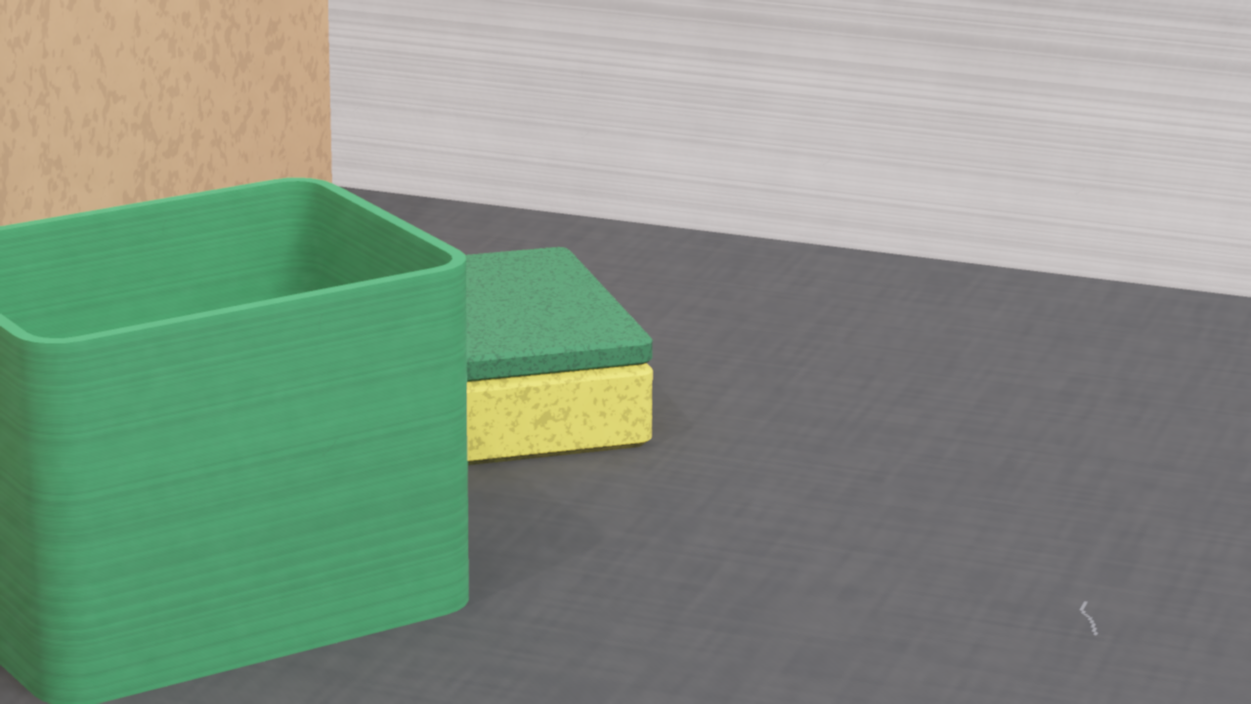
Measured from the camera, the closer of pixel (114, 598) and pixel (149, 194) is pixel (114, 598).
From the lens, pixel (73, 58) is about 711 mm away.
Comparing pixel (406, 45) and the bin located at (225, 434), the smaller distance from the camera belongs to the bin located at (225, 434).
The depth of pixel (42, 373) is 581 mm.
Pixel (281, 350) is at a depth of 603 mm.
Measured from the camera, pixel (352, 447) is 618 mm away.
